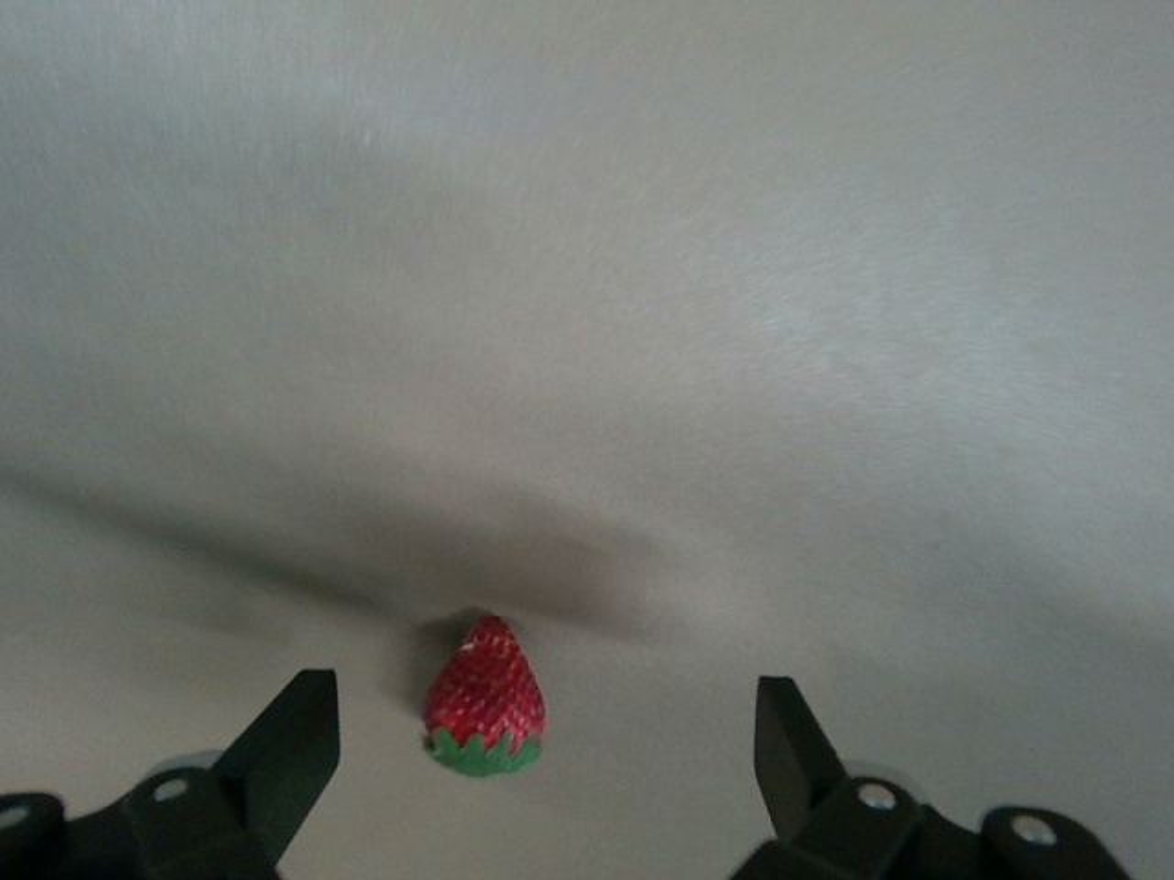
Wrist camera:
The camera is separated from the strawberry at (487, 701) by 0.162 m.
The strawberry at (487, 701) has a width of 0.027 m.
